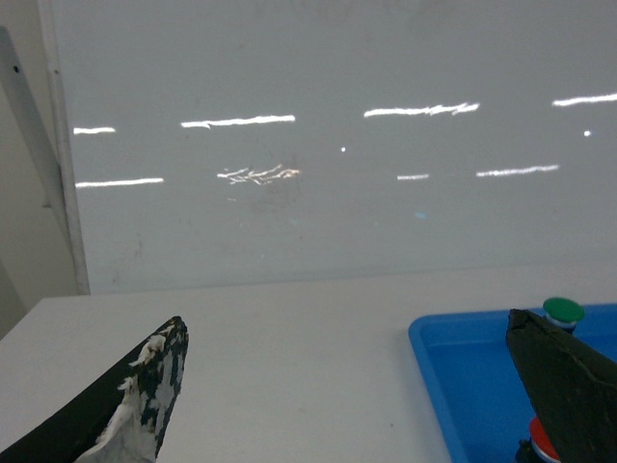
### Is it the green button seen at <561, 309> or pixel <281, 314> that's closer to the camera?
green button seen at <561, 309>

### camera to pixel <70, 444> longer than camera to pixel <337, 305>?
No

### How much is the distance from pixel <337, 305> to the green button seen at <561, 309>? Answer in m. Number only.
0.274

